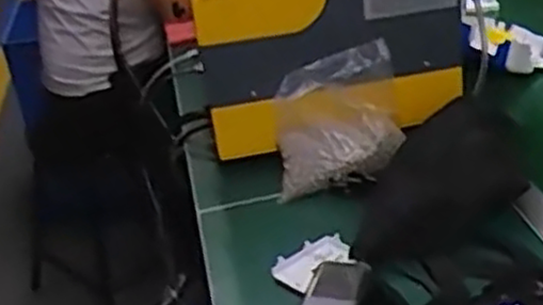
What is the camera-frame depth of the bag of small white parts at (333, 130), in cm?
97.2
